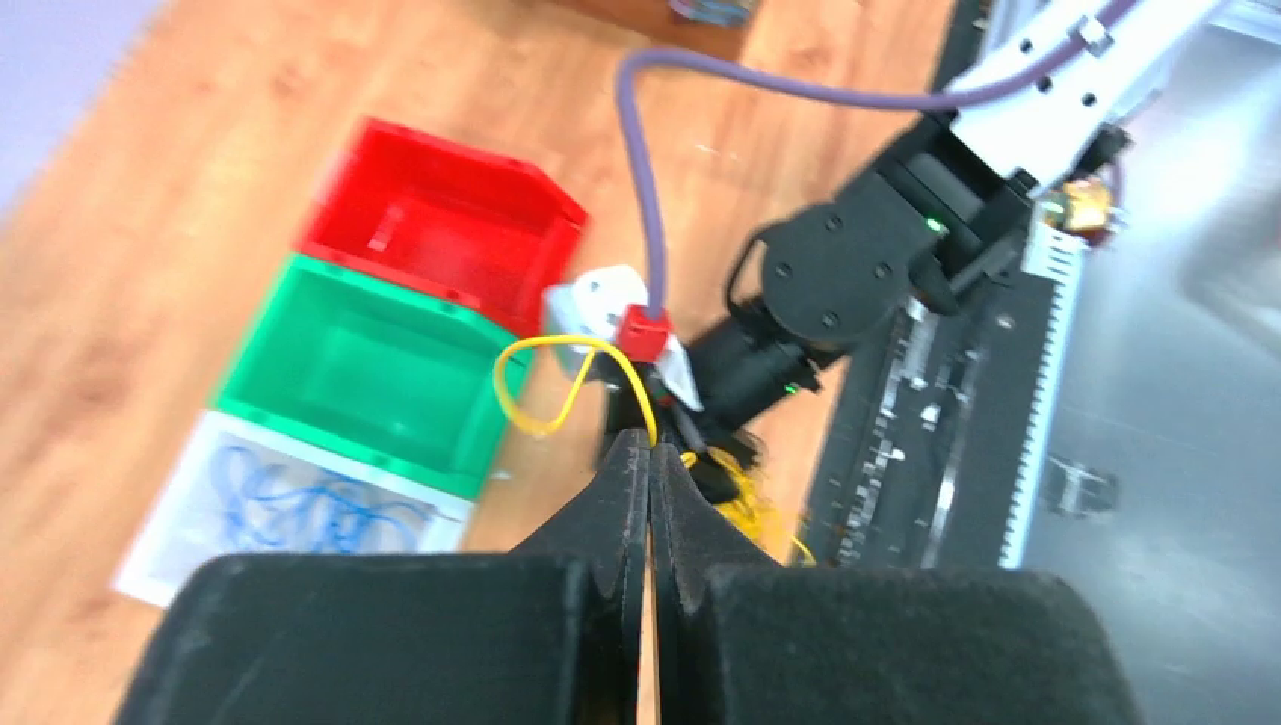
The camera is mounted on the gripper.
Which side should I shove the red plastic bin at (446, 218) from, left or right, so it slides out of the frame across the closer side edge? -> Right.
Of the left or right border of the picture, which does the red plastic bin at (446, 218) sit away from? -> Right.
